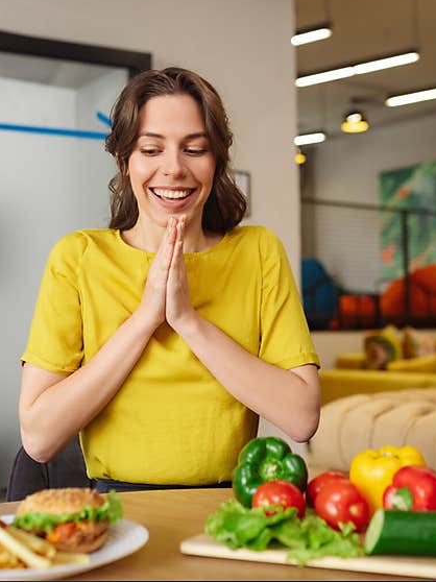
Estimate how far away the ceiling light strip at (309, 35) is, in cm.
688.3
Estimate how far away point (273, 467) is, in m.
1.291
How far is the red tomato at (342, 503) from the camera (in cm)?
117.3
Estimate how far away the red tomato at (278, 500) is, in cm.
116.9
